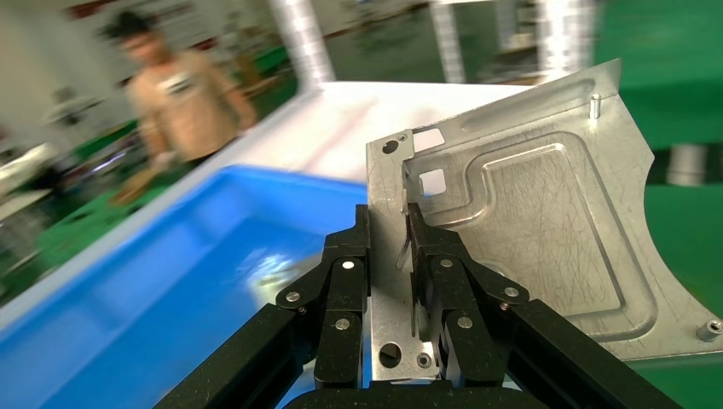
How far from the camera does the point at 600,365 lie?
3.21 inches

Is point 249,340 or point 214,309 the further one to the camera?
point 214,309

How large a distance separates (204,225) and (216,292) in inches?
3.82

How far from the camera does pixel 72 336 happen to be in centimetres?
36.9

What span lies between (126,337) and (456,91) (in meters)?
0.61

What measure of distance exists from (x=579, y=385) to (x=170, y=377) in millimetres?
358

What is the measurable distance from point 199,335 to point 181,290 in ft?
0.26

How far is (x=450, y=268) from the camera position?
0.387 feet

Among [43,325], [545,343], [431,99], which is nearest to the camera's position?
[545,343]

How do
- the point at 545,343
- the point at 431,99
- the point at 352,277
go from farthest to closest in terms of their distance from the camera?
1. the point at 431,99
2. the point at 352,277
3. the point at 545,343

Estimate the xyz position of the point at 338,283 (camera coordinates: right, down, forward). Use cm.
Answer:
(-0.7, 2.3, 11.4)

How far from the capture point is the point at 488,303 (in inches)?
4.26

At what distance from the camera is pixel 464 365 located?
8.2 centimetres

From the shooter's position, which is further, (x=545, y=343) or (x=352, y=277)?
(x=352, y=277)

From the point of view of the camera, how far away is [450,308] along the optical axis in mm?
100

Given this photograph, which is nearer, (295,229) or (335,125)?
(295,229)

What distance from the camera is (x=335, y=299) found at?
0.11 m

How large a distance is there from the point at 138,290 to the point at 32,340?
0.09m

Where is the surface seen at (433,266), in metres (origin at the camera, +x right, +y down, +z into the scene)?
(0.023, 0.018, 0.120)

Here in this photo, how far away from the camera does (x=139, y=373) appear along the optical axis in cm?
34.9

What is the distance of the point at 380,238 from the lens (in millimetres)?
159

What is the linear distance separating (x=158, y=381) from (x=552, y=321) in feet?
1.19

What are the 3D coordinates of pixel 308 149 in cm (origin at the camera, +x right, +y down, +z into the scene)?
(-9.5, -10.4, 65.0)
